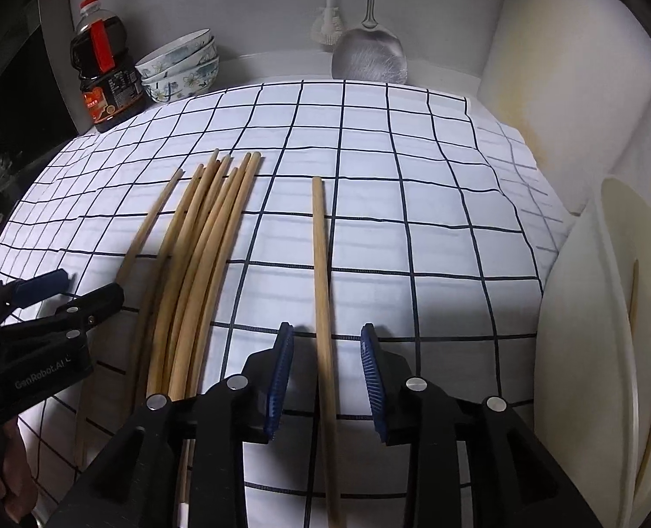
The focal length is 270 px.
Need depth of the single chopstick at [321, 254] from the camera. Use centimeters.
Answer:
~15.1 centimeters
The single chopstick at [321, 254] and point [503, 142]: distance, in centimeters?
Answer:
~24.6 centimeters
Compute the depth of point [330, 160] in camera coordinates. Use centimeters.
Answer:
~20.1 centimeters
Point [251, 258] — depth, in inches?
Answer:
~6.0 inches
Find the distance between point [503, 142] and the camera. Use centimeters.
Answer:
~22.4 centimeters
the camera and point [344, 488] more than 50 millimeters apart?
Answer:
Yep
